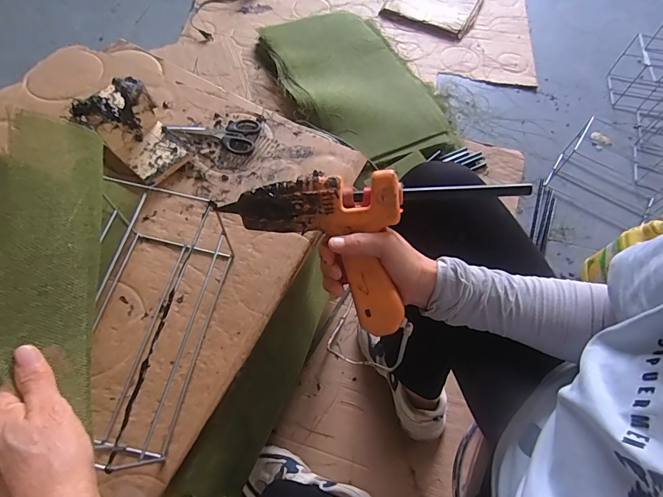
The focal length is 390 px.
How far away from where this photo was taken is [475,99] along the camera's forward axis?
112.2cm

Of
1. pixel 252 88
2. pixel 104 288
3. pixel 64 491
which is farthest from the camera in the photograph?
pixel 252 88

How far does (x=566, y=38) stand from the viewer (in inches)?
50.14

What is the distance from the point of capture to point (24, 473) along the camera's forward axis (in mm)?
224

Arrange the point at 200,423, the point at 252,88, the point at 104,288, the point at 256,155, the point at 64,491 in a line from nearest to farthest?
the point at 64,491, the point at 200,423, the point at 104,288, the point at 256,155, the point at 252,88

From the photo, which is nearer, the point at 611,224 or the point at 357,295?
the point at 357,295

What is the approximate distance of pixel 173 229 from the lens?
0.543 metres

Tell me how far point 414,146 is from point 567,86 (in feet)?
1.830

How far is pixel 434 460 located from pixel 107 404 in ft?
1.869

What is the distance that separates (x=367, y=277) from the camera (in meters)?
0.382

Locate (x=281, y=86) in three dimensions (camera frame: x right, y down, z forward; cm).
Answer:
(-13.7, -44.5, 108.7)

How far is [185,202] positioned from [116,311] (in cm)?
17.0

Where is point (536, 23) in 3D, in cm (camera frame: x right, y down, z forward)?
(67.0, -73.7, 128.3)

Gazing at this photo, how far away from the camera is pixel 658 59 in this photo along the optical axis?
3.345 feet

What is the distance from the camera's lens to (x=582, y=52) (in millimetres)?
1230

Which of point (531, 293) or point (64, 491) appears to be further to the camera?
point (531, 293)

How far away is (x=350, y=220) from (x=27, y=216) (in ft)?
0.823

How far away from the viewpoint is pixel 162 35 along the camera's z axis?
1.275 meters

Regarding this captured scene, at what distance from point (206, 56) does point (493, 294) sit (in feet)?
3.673

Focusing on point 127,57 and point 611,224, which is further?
point 611,224

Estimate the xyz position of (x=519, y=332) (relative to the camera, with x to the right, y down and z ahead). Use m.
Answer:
(0.194, 0.086, 0.401)

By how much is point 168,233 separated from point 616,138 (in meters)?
1.165

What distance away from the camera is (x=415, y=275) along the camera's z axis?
0.379 metres
